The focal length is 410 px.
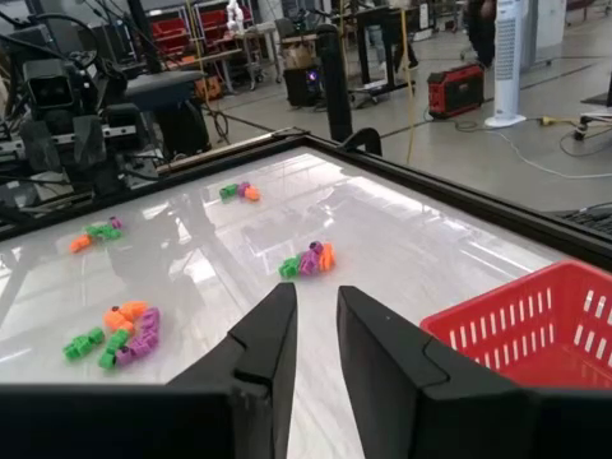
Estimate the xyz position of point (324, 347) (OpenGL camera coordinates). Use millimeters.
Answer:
(12, -76, -268)

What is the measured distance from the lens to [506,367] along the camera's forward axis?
10.06 inches

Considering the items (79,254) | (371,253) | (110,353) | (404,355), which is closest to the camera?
(404,355)

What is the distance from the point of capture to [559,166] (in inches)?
95.72

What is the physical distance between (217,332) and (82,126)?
33.9 centimetres

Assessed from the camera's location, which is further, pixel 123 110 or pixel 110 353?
pixel 123 110

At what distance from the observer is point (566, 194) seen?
2.14 m

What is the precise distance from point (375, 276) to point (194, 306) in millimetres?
146

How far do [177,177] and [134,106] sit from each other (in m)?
0.12

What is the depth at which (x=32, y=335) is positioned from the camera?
32.1 centimetres

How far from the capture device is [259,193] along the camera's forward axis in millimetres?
510

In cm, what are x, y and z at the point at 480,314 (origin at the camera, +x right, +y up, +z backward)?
(9.7, -4.7, -23.7)

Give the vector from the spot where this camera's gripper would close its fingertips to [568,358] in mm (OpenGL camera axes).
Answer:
(156, -60, -151)

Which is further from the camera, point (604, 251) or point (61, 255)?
point (61, 255)

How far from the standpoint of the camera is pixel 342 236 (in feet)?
1.30

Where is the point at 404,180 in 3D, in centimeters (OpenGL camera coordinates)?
(11.6, 5.8, -50.0)

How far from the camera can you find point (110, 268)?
403 mm

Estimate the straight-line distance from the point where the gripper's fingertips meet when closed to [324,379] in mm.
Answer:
153

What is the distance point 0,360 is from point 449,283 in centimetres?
34.2

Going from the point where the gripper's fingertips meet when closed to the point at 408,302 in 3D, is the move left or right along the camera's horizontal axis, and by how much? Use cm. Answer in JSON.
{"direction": "right", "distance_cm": 6.8}

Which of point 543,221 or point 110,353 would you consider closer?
point 110,353

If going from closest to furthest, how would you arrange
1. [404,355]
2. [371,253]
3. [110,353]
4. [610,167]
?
[404,355] < [110,353] < [371,253] < [610,167]

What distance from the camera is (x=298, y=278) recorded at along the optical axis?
0.35 metres

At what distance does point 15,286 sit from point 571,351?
47.5 centimetres

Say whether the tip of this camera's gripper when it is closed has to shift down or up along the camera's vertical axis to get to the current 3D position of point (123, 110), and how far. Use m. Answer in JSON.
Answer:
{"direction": "up", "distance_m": 0.178}

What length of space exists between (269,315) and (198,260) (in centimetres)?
32.4

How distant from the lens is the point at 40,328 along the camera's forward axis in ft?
1.08
